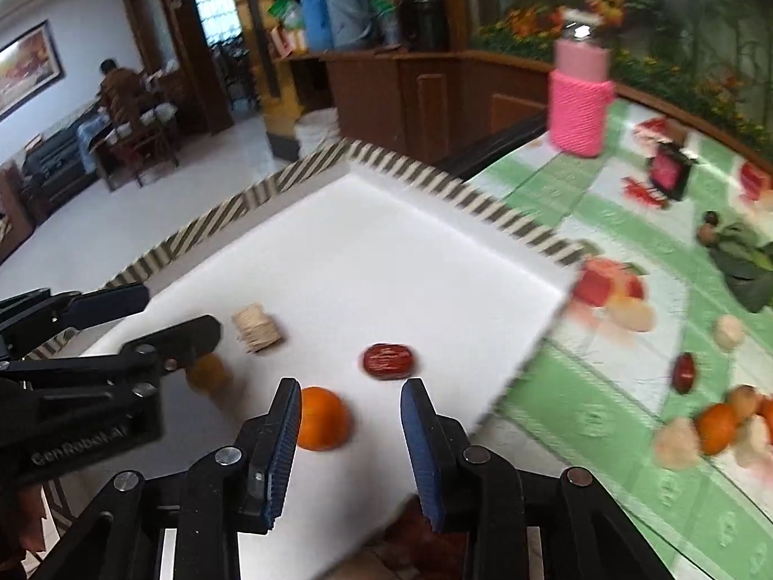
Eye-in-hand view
Measure how far the beige fruit near (258, 328) and the pink covered bottle near (580, 95) are from each other. I need it in m. A rough figure will do.
Answer:
0.41 m or so.
How much is the width of the beige fruit near (258, 328)? I need it in m. A rough figure will do.
Answer:
The beige fruit near (258, 328): about 0.02 m.
How far into the scene is the brown fruit near (208, 373), counting from the camera? I need it in m. A rough figure will do.
Answer:
Its depth is about 0.18 m.
Give me the range from the camera to the beige fruit near (258, 328). I need it in m. A rough figure will do.
Answer:
Estimated at 0.19 m.
Tell me which of the orange near (321, 419) and the pink covered bottle near (580, 95) is more distant from the lens.
Answer:
The pink covered bottle, I'd say.
i need the depth for the tray near (399, 239)
I need it in m. A rough figure will do.
Answer:
That's 0.25 m.
